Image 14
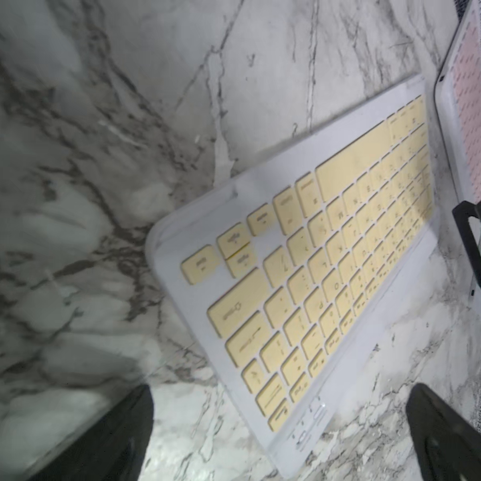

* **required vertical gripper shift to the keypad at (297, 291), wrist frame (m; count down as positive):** -0.004
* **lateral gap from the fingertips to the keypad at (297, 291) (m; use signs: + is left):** -0.012
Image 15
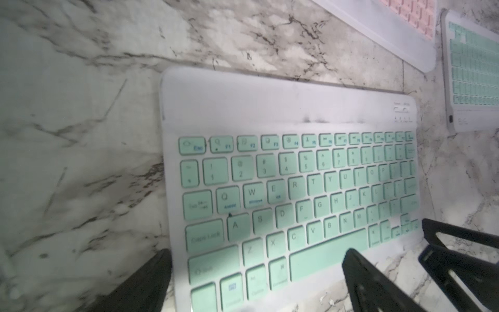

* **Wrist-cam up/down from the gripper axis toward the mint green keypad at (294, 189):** up
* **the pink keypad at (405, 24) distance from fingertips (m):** 0.256
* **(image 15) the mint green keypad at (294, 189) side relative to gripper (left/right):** right
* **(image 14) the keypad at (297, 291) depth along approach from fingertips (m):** 0.054
